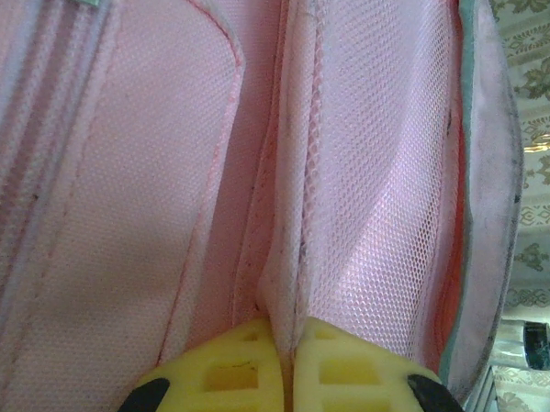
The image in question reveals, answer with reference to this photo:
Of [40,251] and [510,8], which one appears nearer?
[40,251]

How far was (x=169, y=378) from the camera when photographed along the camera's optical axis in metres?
0.065

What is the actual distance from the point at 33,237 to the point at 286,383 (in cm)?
5.5

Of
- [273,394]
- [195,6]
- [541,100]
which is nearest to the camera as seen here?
[273,394]

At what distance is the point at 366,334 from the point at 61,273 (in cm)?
7.8

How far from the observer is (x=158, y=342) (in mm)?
77

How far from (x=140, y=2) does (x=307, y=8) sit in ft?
0.129

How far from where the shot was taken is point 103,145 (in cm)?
7.0

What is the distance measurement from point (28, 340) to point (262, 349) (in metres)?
0.043

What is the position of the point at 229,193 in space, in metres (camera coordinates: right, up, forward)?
(-0.011, 0.003, 0.090)

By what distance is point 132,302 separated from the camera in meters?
0.075

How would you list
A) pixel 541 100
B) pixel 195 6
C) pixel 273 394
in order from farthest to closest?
pixel 541 100 → pixel 195 6 → pixel 273 394

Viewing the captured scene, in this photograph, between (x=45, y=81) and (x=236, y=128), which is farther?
(x=236, y=128)

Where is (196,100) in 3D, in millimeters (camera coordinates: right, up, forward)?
(-18, 24, 83)

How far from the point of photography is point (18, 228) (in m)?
0.063

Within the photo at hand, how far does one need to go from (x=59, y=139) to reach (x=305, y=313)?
59mm

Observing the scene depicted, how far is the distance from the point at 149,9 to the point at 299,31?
0.035m

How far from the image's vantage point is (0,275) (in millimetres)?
62

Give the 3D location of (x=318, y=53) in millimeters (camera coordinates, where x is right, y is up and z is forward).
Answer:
(10, 37, 86)

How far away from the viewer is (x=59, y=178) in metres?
0.066

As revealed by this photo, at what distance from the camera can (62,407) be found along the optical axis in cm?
6.8

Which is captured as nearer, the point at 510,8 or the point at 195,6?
the point at 195,6

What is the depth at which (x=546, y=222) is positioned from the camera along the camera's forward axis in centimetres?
56.5
